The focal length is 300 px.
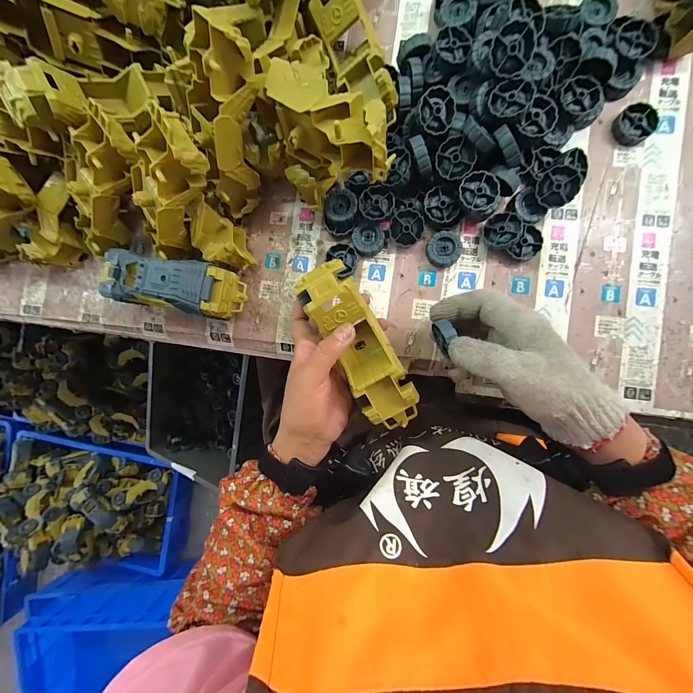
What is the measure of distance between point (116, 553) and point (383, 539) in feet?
4.219

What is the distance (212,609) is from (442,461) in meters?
0.250

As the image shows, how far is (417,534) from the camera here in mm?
220

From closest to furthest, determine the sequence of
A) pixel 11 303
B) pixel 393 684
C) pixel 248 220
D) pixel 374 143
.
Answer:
1. pixel 393 684
2. pixel 374 143
3. pixel 248 220
4. pixel 11 303

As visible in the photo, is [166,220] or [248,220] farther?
[248,220]

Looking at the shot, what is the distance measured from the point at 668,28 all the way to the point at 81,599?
1.881 metres

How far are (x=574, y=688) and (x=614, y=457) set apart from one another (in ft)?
0.563

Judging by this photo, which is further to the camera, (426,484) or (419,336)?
(419,336)

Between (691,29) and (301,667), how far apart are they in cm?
62.3

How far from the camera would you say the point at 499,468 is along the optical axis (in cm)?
25.3

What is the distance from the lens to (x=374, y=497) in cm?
24.4

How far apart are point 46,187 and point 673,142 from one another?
2.356 ft

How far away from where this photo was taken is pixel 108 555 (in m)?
1.016

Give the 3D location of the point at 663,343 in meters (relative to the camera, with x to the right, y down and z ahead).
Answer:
(0.342, -0.004, 0.321)

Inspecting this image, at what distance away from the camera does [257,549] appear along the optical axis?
25.7cm

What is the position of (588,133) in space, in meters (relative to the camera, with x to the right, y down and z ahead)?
(0.269, -0.236, 0.331)

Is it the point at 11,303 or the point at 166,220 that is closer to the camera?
the point at 166,220

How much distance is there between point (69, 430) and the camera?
0.943 meters

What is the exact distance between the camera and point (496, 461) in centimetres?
26.0

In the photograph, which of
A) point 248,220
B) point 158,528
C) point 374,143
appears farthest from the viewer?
point 158,528

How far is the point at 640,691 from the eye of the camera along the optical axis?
0.134 meters

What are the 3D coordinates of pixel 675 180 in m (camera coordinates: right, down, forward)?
(0.354, -0.179, 0.321)

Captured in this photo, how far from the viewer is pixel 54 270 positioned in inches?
16.66
